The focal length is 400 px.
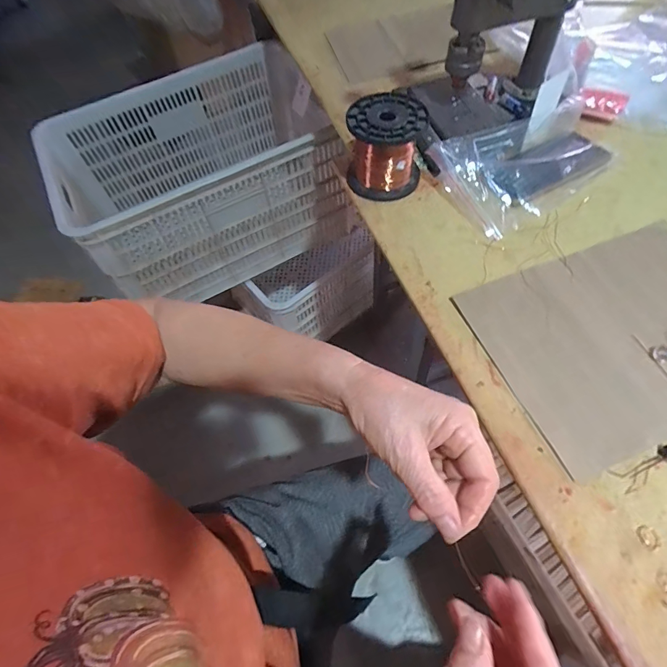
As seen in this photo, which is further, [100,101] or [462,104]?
[100,101]

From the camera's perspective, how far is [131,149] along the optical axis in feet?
3.127

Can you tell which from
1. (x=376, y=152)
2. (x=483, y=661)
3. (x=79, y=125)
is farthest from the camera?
(x=79, y=125)

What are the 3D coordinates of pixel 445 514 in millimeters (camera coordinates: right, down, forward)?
(69, 111, 245)

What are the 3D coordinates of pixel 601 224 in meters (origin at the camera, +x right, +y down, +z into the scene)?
(0.326, -0.133, 0.484)

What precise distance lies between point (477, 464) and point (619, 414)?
19.7 centimetres

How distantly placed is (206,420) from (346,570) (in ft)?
2.489

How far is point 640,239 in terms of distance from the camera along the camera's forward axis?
46.3 centimetres

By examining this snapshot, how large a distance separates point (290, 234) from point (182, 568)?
77.4cm

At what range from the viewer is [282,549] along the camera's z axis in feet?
1.560

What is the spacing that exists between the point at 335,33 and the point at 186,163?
19.43 inches

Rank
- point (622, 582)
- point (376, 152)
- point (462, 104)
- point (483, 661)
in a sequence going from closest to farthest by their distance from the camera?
point (483, 661) < point (622, 582) < point (376, 152) < point (462, 104)

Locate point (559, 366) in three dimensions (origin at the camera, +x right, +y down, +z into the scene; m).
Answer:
(0.218, 0.032, 0.384)

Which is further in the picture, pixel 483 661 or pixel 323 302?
pixel 323 302

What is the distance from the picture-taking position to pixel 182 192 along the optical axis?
0.726 m

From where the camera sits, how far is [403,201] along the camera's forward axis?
521mm

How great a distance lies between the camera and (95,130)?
88.6 centimetres

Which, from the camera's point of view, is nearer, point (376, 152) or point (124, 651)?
point (124, 651)

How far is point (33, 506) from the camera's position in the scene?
0.738 ft

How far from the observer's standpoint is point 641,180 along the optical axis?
50.8cm

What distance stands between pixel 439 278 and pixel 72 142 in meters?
0.894

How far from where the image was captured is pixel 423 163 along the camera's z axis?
56.5 cm

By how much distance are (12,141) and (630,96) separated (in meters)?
0.948
